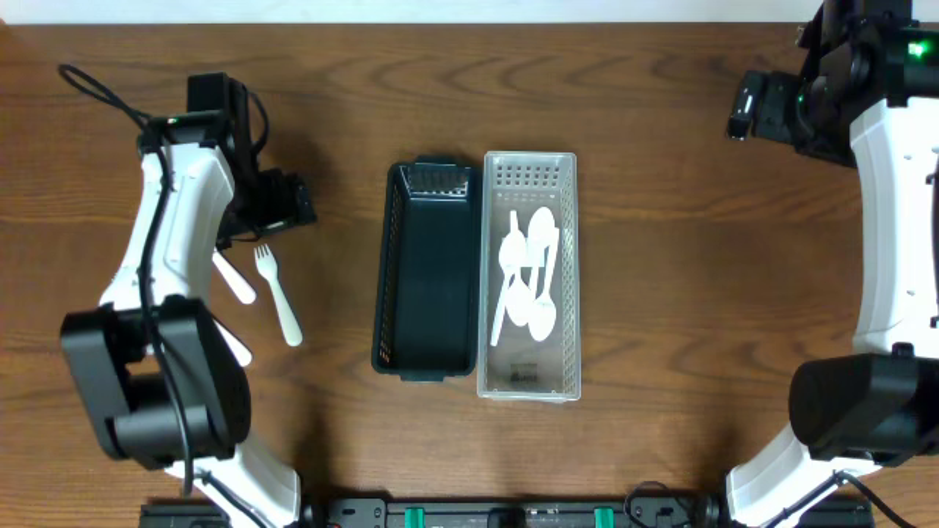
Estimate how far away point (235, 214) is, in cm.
71.8
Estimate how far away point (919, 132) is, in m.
0.453
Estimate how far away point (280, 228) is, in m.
0.780
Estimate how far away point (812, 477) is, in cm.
55.1
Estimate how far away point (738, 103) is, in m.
0.673
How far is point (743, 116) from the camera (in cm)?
67.4
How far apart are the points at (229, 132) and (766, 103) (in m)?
0.508
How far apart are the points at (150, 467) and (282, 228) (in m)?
0.344
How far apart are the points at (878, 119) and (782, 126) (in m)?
0.189
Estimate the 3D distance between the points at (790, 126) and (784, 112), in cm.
1.8
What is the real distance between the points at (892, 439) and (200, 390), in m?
0.487
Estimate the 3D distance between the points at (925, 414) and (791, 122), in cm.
29.0
